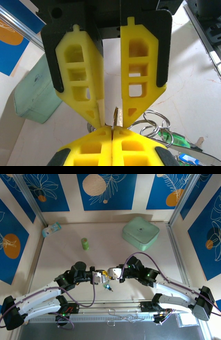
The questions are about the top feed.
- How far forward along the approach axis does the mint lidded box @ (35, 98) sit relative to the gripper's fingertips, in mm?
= 310
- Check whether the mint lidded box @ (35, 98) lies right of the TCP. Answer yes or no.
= no
